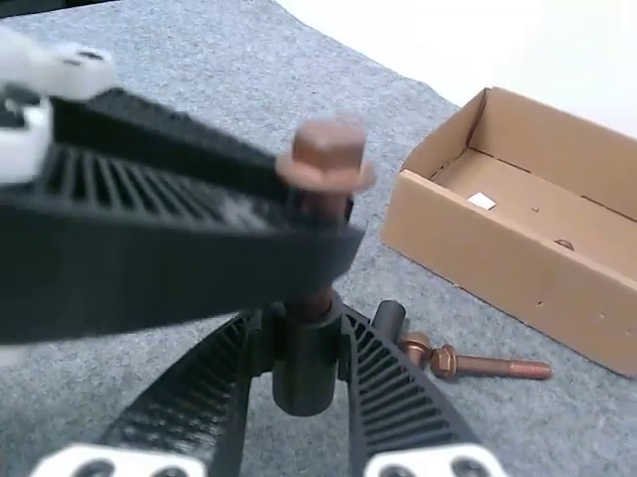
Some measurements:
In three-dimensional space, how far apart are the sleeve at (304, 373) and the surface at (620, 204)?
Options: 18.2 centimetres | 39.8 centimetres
39.8 centimetres
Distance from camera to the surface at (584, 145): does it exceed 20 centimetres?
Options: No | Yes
Yes
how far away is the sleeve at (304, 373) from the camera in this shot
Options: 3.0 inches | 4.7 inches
4.7 inches
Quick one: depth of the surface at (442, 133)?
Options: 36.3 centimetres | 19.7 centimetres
36.3 centimetres
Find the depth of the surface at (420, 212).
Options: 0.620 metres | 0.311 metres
0.311 metres
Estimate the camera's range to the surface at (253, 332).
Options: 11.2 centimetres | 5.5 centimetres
11.2 centimetres
